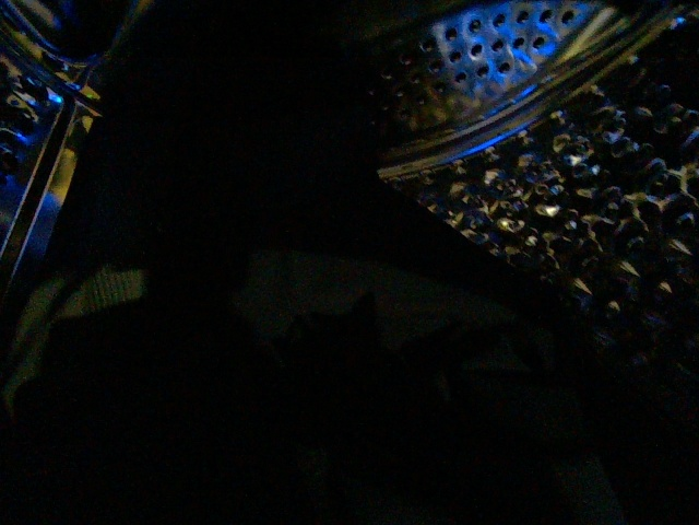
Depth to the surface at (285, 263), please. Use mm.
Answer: Roughly 227mm from the viewpoint.
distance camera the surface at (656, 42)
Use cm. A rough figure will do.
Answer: Close to 32cm.
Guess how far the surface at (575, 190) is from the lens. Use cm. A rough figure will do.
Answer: That's 34cm.
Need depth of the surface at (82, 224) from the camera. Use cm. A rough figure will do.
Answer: The camera is 23cm from the surface at (82, 224).
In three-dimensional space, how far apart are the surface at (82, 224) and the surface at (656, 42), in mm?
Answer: About 408mm, straight-line.
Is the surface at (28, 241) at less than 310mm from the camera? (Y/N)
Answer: Y
